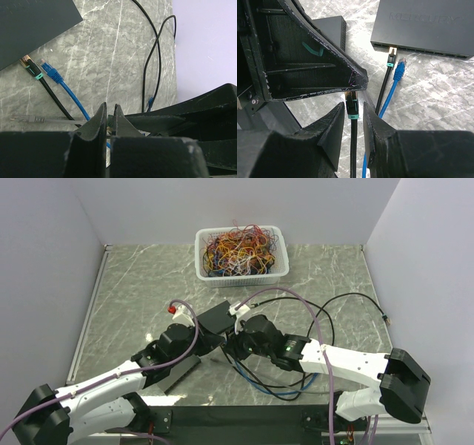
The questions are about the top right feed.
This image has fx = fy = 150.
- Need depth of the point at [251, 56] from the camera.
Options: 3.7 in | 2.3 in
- 3.7 in
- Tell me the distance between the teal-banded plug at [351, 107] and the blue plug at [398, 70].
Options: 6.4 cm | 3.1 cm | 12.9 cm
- 12.9 cm
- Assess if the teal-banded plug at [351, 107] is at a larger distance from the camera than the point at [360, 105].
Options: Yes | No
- No
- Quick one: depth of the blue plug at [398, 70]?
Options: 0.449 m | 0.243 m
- 0.243 m
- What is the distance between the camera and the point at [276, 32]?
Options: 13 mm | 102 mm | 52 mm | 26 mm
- 102 mm
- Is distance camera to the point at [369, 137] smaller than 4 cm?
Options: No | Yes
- No
